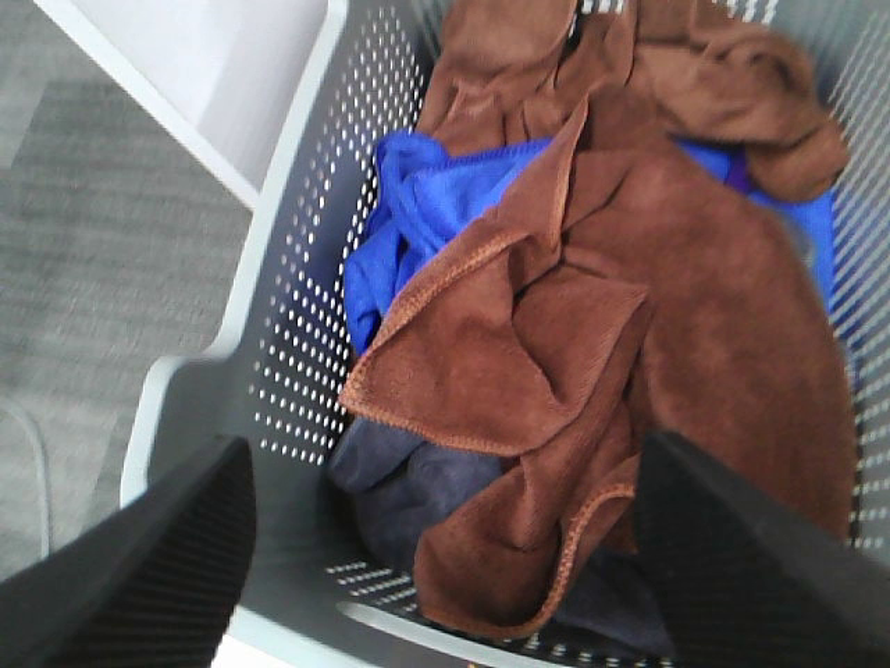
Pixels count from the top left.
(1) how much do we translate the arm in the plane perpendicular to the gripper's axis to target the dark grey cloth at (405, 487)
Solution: Left 0.016 metres, down 0.133 metres
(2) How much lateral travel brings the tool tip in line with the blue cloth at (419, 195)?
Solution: Left 0.009 metres
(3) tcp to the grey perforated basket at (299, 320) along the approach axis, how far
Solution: About 0.215 metres
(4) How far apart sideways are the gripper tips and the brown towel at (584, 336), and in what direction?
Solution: Right 0.062 metres
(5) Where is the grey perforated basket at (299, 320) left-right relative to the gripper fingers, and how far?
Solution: Left 0.068 metres
